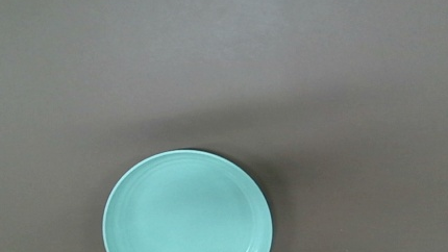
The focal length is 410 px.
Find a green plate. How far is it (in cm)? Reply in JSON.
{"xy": [188, 225], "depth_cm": 49.0}
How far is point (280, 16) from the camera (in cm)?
45.4
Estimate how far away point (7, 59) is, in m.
0.464
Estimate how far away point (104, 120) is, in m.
0.475
